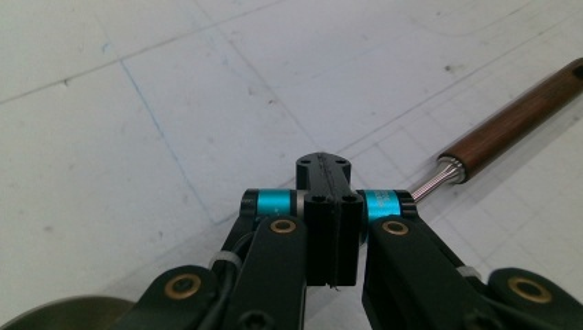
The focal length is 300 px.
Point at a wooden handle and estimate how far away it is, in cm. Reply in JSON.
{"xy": [525, 113], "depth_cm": 15.1}
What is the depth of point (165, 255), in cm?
12.5
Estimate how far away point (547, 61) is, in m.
0.195
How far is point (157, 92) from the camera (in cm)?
17.0
